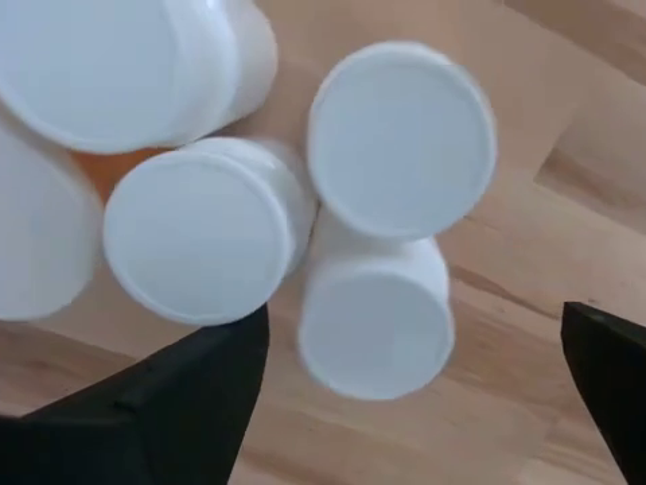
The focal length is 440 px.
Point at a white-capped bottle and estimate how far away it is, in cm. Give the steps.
Pixel: (376, 317)
Endpoints: (304, 296), (454, 327)
Apparent size = sqrt((454 - 304)**2 + (327 - 296)**2) = 153 px
Actual size ~ 3.4 cm
Depth = focal length * actual size / apparent size = 440 * 3.4 / 153 = 9.8 cm
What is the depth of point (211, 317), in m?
0.092
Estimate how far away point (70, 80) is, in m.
0.073
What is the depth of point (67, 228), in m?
0.088
